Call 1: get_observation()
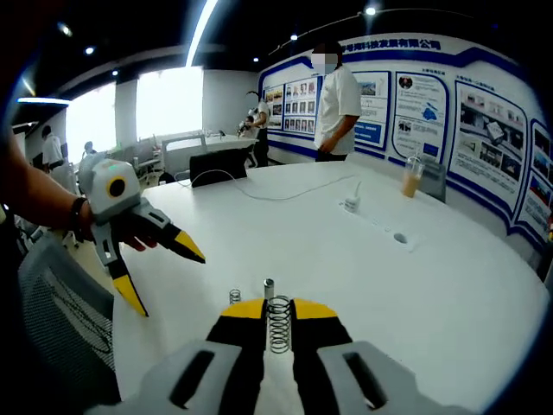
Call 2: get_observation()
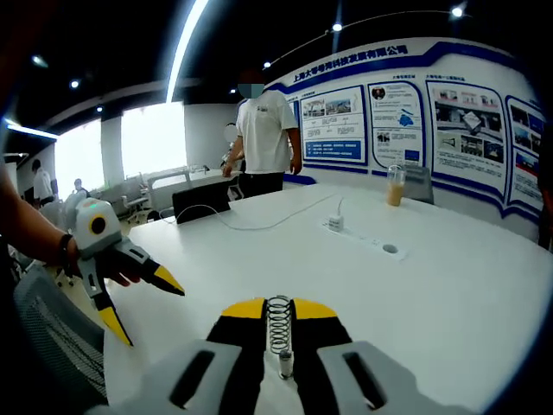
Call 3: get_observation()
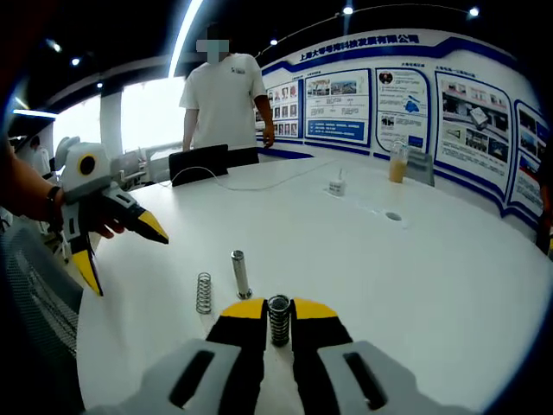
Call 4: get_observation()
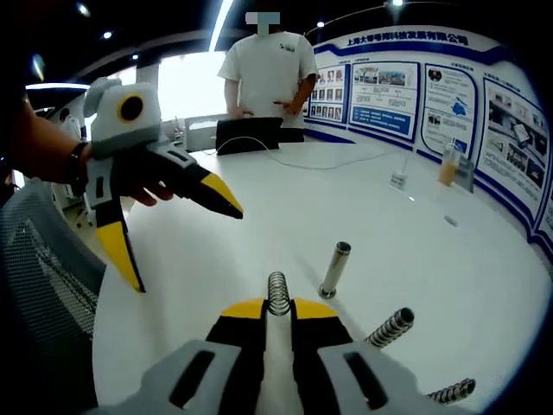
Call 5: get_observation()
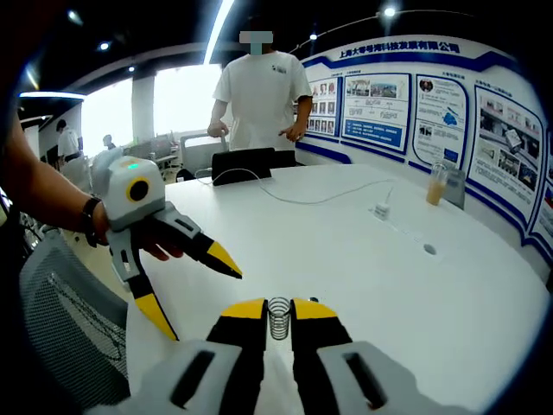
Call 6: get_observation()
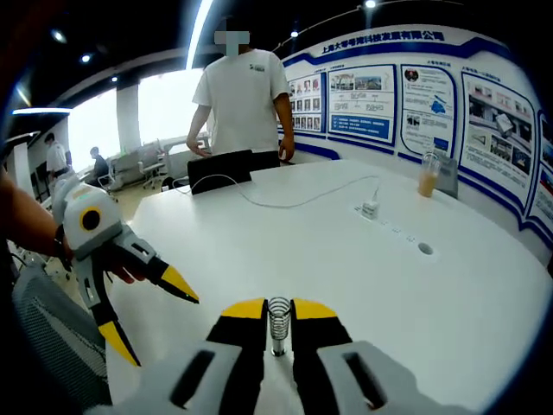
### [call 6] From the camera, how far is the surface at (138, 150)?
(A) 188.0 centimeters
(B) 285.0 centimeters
(B) 285.0 centimeters

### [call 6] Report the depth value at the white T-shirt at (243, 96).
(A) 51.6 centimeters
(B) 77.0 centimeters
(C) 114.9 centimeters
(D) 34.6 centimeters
(B) 77.0 centimeters

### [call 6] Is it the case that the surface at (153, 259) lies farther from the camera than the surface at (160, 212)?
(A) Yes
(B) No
(B) No

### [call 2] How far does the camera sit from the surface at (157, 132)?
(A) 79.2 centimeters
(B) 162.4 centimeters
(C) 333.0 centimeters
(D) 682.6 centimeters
(C) 333.0 centimeters

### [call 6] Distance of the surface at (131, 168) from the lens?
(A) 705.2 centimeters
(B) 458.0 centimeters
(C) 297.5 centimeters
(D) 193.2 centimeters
(C) 297.5 centimeters

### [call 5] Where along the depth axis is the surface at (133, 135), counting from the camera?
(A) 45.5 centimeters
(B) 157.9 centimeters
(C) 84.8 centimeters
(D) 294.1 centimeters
(D) 294.1 centimeters

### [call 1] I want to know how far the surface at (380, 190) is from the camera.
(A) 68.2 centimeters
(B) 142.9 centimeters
(A) 68.2 centimeters

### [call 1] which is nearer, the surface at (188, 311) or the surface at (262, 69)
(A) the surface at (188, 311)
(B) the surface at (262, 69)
(A) the surface at (188, 311)

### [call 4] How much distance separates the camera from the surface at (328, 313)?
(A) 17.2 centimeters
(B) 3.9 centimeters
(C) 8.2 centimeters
(C) 8.2 centimeters

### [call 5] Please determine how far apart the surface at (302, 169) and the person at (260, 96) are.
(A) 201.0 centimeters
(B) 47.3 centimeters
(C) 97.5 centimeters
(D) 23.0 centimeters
(B) 47.3 centimeters

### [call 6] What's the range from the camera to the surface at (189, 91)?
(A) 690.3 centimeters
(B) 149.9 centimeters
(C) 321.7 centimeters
(C) 321.7 centimeters

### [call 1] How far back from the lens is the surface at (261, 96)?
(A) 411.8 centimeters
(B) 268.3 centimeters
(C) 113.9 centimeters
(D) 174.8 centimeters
(A) 411.8 centimeters

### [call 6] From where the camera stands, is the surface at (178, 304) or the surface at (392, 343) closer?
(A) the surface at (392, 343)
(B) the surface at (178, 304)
(A) the surface at (392, 343)

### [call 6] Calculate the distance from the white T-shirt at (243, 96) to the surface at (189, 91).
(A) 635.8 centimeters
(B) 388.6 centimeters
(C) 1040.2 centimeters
(B) 388.6 centimeters

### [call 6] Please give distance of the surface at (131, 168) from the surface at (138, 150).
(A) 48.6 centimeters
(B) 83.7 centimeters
(A) 48.6 centimeters

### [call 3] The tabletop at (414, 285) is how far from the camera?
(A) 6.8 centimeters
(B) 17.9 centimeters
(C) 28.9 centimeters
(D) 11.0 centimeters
(B) 17.9 centimeters

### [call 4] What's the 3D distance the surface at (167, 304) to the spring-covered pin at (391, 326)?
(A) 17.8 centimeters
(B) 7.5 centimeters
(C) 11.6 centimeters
(A) 17.8 centimeters

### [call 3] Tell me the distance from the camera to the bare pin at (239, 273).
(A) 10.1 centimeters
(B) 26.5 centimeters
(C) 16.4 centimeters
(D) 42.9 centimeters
(C) 16.4 centimeters

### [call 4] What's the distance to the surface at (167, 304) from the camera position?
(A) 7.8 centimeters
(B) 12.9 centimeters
(B) 12.9 centimeters

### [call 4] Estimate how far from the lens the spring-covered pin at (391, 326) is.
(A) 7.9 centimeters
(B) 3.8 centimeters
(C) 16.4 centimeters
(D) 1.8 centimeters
(A) 7.9 centimeters

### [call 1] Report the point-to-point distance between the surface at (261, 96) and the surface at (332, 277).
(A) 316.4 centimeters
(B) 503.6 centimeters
(B) 503.6 centimeters

